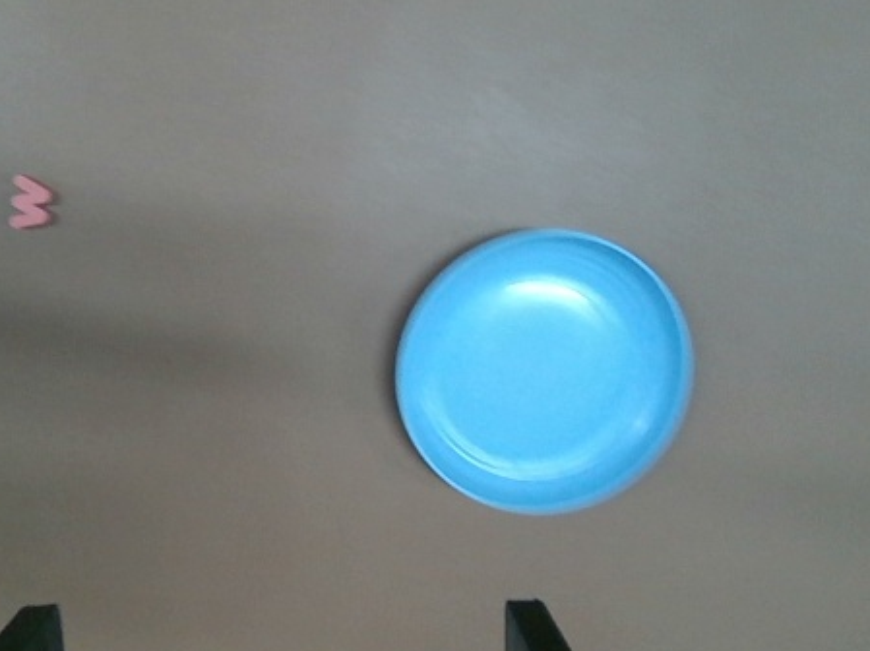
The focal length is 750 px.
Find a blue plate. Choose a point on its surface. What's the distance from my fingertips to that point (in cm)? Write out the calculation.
Where the fingertips would meet: pixel (286, 613), depth ≈ 16.4 cm
Blue plate: pixel (545, 361), depth ≈ 52.2 cm
Ahead = object depth - fingertip depth = 52.2 - 16.4 = 35.8 cm
Right of the fingertips ≈ 15.7 cm
Down from the fingertips ≈ -4.5 cm
Distance = sqrt(ahead^2 + right^2 + down^2) = sqrt(35.8^2 + 15.7^2 + (-4.5)^2) = 39.3 cm
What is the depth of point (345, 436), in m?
0.540
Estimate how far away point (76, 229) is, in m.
0.508
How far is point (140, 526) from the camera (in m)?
0.555
